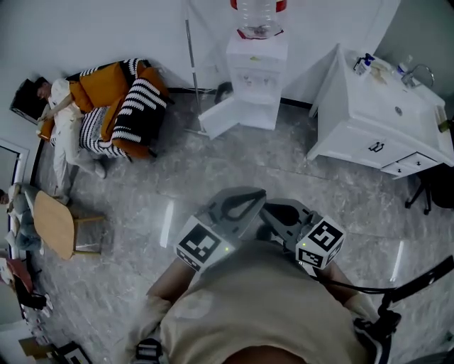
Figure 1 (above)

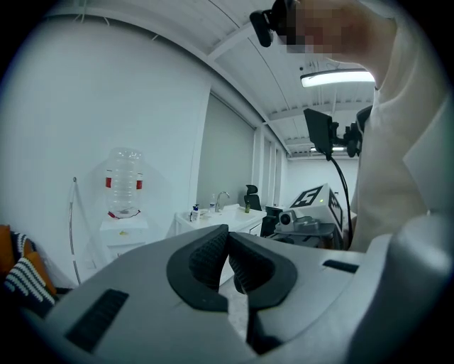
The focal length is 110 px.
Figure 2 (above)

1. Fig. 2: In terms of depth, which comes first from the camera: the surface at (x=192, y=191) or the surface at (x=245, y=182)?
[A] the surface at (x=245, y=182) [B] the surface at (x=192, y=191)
B
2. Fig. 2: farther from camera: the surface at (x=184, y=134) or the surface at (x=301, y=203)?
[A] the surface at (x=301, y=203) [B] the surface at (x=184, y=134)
B
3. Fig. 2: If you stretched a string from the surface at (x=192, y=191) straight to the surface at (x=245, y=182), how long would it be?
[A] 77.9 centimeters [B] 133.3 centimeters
B
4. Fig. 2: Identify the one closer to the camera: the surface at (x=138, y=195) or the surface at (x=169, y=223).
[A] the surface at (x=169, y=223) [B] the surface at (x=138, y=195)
B
